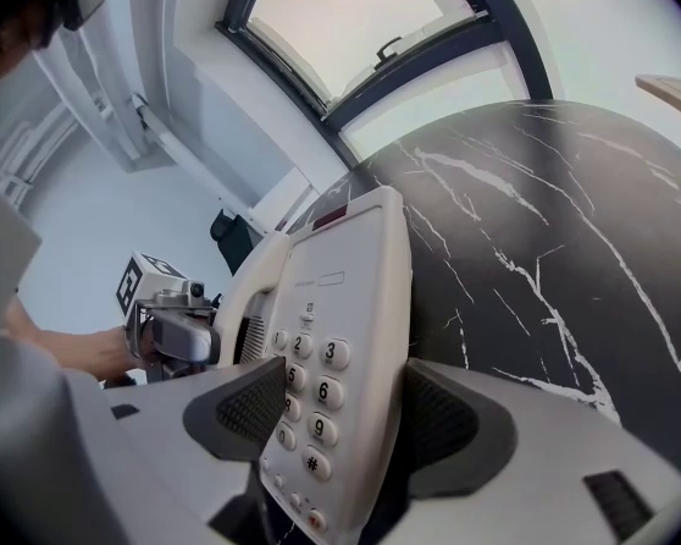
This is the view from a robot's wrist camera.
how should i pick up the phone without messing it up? grip the body gently by its sides, and keep the handset from slipping off and the buttons from being pressed.
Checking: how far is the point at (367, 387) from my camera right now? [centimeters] 6.5 cm
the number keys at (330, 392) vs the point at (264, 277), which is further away The point at (264, 277)
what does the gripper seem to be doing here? it seems to be gripping or getting ready to grip a white telephone at a dark table.
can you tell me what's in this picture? a gripper's two jaws are on either side of a white push-button phone by a black table with white marbling, with a window behind and a person's arm next to another device on the left.
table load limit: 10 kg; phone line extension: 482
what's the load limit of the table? the table's load limit is 10 kg.
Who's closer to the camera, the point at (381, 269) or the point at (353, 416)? The point at (353, 416)
